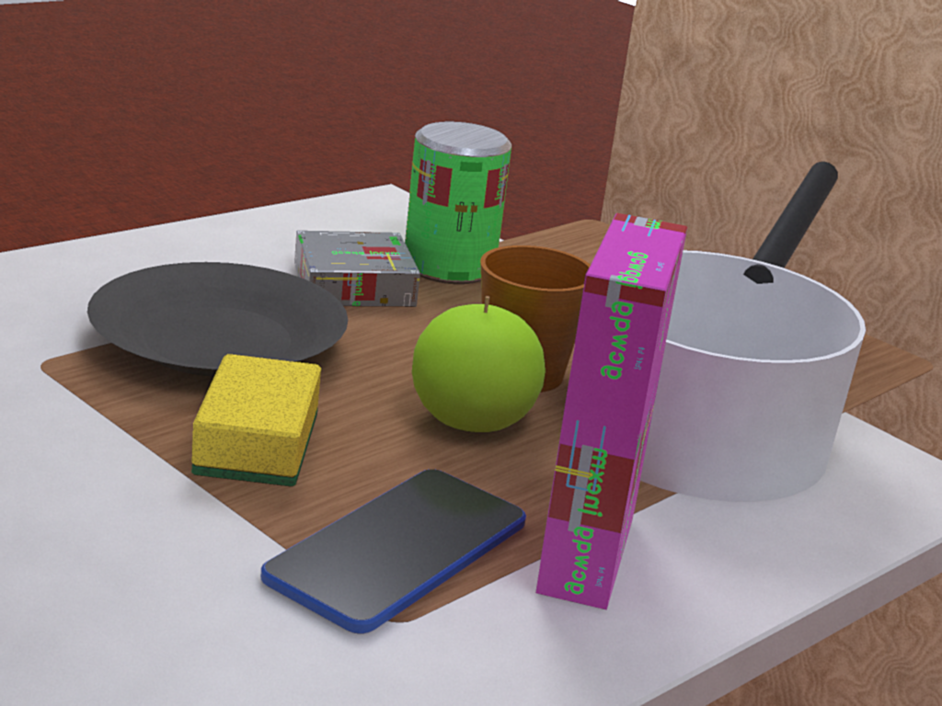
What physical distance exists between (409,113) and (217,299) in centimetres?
374.6

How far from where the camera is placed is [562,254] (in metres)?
1.004

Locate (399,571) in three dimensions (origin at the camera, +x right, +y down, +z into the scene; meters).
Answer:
(-0.037, 0.113, 0.763)

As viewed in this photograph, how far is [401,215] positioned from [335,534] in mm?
525

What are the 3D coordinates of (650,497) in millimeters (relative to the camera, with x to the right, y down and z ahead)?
(107, 87, 877)

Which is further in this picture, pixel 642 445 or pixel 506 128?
pixel 506 128

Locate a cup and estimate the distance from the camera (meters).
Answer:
(536,303), 0.945 meters

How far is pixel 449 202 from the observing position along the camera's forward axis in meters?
1.106

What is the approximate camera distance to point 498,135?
1.130 metres

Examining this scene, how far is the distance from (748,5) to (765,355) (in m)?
0.500

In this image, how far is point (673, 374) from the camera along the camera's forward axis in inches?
33.71

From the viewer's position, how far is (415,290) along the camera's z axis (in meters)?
1.085

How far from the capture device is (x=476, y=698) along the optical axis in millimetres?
691

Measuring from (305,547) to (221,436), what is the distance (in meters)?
0.095

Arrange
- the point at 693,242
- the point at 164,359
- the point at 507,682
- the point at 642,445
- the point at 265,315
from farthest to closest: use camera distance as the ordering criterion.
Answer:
the point at 693,242 > the point at 265,315 > the point at 164,359 > the point at 642,445 > the point at 507,682

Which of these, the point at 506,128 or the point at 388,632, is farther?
the point at 506,128

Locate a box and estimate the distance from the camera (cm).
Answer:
(359, 267), 107.5 cm

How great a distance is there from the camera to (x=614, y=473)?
0.733 m

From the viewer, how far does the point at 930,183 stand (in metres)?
1.274
